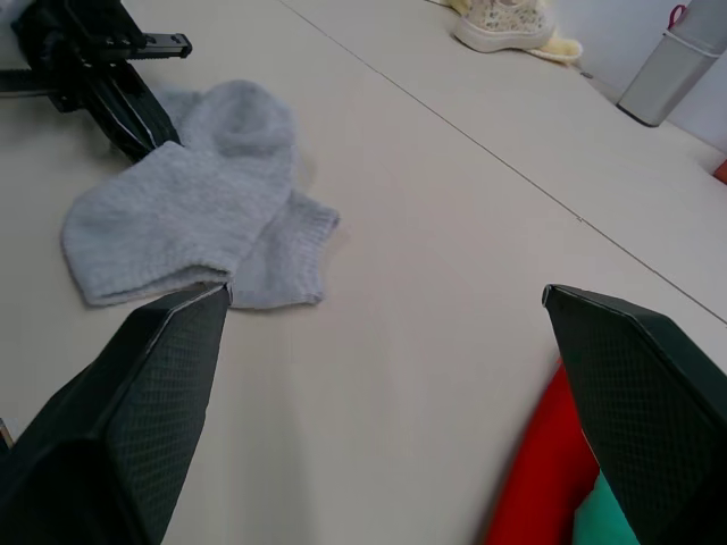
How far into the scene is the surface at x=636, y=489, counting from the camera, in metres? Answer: 0.068
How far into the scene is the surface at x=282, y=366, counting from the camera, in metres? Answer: 0.204
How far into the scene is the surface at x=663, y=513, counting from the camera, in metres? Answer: 0.062
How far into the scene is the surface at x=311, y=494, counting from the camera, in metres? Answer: 0.172
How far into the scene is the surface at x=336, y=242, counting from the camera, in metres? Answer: 0.266
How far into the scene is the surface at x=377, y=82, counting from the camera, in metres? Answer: 0.445
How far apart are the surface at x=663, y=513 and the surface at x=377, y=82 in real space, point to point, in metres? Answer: 0.444
